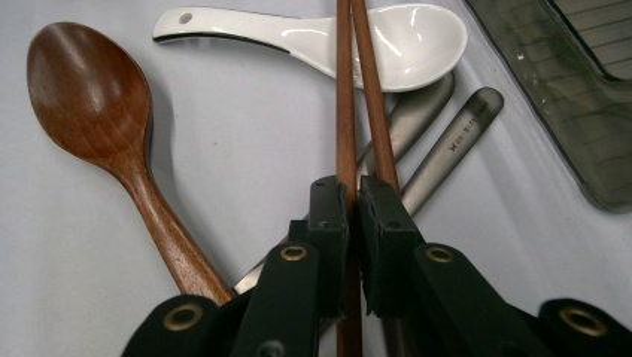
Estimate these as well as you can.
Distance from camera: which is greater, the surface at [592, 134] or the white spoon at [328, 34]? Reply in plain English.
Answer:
Ranking the surface at [592, 134] and the white spoon at [328, 34] by depth, the farther comes out as the white spoon at [328, 34].
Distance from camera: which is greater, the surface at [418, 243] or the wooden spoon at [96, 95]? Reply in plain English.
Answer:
Ranking the surface at [418, 243] and the wooden spoon at [96, 95] by depth, the farther comes out as the wooden spoon at [96, 95].
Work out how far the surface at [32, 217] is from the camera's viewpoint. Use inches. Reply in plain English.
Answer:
From the viewpoint of this photo, the surface at [32, 217] is 4.7 inches away.
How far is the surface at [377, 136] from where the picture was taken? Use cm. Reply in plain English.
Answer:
The surface at [377, 136] appears at a camera distance of 9.8 centimetres.
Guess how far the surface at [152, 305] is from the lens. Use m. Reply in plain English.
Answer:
Seen from the camera, the surface at [152, 305] lies at a depth of 0.106 metres.
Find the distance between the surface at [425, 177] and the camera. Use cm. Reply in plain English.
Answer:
The distance between the lens and the surface at [425, 177] is 11.8 centimetres.
